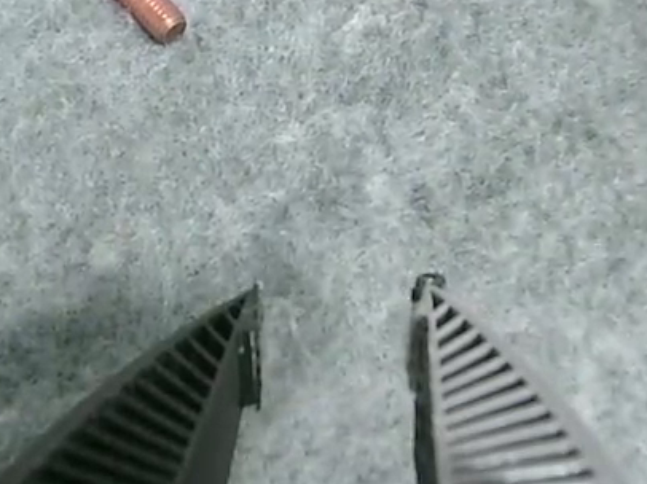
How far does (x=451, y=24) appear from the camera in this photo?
0.179 meters

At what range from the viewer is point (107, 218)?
0.563 ft

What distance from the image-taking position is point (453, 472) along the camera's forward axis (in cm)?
8.7

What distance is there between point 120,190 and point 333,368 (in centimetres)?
6.7

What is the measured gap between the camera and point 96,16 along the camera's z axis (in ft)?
0.604

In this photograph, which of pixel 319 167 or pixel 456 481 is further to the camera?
pixel 319 167

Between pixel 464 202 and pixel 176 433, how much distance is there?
96mm

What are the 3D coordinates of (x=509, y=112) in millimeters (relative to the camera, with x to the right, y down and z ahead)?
(45, -31, 174)

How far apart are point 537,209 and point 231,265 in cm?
7.2

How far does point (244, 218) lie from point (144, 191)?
2.6 cm

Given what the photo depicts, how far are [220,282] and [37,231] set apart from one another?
0.153 feet

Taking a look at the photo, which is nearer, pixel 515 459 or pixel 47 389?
pixel 515 459

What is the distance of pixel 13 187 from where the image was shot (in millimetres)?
174

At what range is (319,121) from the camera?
0.175 metres

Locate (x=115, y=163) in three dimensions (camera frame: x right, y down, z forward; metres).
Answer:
(-0.051, -0.019, 0.175)

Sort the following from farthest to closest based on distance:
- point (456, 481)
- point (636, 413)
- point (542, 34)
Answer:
point (542, 34) > point (636, 413) > point (456, 481)

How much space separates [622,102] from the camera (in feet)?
0.568

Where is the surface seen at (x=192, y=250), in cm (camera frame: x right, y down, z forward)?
(-3.1, 0.2, 16.9)

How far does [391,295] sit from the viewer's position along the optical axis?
0.540 feet

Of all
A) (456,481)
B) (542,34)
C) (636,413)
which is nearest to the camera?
(456,481)

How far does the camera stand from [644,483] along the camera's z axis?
155 mm

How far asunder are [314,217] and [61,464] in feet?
0.308
